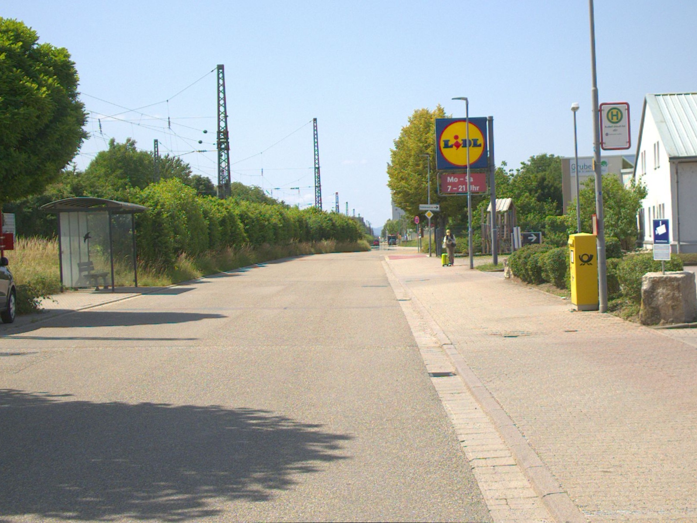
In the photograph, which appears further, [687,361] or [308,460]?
[687,361]

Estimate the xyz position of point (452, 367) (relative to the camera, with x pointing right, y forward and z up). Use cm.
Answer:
(118, 1685, -119)

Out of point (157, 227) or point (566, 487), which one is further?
point (157, 227)

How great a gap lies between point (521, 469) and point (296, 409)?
11.7ft

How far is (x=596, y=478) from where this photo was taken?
8.88 metres

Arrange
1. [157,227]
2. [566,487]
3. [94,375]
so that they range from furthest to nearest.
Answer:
1. [157,227]
2. [94,375]
3. [566,487]

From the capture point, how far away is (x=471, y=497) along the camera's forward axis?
8425mm

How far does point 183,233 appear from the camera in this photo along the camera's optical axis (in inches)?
1999

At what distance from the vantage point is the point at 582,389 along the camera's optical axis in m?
13.7

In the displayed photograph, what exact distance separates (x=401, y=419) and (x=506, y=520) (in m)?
4.12

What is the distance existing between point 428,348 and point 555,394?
19.6 feet

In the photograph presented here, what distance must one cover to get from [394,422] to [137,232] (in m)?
36.3

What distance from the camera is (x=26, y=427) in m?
11.6

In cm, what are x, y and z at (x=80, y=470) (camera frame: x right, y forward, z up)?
(-172, 963, -134)

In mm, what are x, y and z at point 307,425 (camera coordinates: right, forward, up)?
(-322, 11660, -1270)

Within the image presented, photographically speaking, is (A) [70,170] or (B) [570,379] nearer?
(B) [570,379]

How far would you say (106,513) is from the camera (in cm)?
814

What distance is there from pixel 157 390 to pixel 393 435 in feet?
12.8

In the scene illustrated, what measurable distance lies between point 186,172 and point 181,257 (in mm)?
9628

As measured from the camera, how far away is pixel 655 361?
16.2 meters

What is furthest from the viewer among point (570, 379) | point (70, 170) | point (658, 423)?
point (70, 170)

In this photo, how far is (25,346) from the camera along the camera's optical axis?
20.1 metres

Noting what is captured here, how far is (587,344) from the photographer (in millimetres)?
18747
